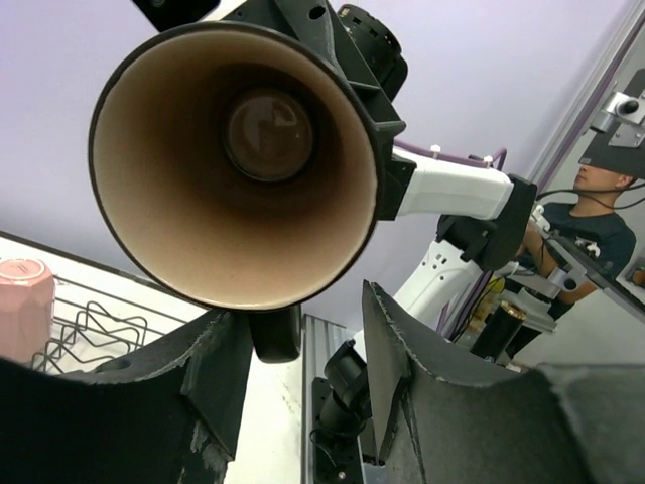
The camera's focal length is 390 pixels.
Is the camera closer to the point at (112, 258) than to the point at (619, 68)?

No.

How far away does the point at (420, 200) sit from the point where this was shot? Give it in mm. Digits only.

376

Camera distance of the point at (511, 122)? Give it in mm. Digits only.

712

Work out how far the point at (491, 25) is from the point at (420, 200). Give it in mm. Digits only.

460

